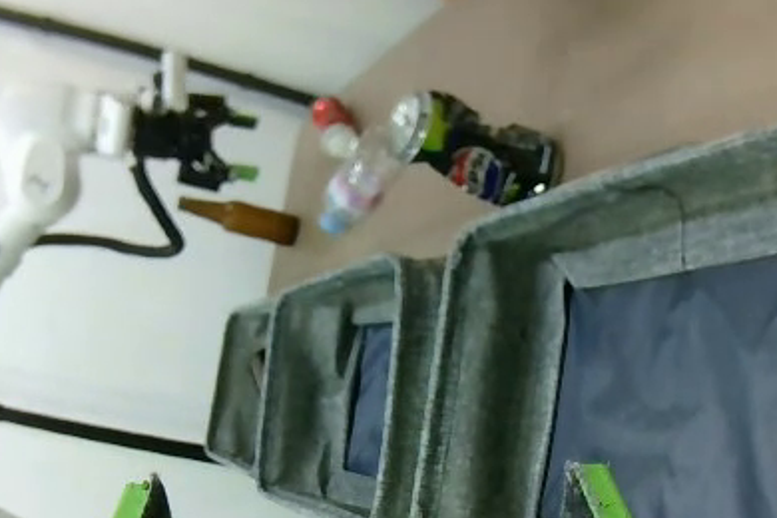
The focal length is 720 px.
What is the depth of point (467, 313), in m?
0.479
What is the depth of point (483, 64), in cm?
70.0
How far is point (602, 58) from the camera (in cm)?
51.5
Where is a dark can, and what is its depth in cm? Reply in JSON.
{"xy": [507, 164], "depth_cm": 53.4}
